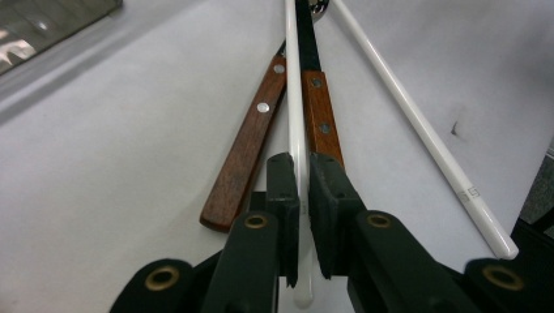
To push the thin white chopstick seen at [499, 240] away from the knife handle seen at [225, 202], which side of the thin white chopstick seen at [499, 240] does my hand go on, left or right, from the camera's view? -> left
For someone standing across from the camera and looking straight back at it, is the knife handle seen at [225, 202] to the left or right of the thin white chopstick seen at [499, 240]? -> right
